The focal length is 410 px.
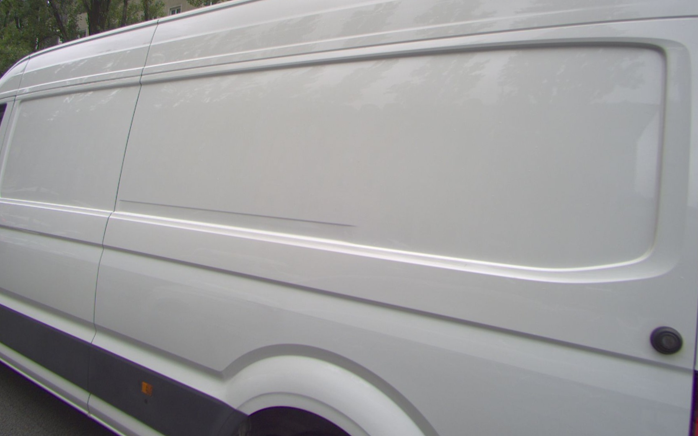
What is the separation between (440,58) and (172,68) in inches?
62.4

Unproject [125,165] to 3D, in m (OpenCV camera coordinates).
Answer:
(-1.21, -0.27, 2.19)

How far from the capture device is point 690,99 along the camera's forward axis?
1152 mm

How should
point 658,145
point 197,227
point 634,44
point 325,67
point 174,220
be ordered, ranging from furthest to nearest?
point 174,220
point 197,227
point 325,67
point 658,145
point 634,44

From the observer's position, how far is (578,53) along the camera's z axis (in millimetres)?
1055

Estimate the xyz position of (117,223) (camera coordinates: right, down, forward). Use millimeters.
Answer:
(-1222, 26, 2130)

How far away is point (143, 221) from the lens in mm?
2061

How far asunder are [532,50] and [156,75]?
1.90 meters

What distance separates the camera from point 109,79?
8.01 ft

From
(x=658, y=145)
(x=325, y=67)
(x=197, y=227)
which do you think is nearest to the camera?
(x=658, y=145)

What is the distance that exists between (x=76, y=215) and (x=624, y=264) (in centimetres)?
263

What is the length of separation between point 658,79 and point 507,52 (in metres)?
0.46

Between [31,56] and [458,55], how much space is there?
3.42 meters

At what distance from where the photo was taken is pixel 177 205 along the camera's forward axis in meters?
1.99

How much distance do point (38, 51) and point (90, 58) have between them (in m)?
0.83

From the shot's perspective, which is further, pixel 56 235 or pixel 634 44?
pixel 56 235

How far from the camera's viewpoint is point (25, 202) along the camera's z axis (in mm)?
2673

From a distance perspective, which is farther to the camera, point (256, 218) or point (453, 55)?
point (256, 218)

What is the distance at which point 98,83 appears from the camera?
2.48 meters

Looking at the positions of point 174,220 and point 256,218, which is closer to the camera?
point 256,218

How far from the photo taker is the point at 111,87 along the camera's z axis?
2405 millimetres

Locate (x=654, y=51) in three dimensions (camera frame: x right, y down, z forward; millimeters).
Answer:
(737, -388, 1039)

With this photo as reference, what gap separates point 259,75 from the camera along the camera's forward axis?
1.68 m
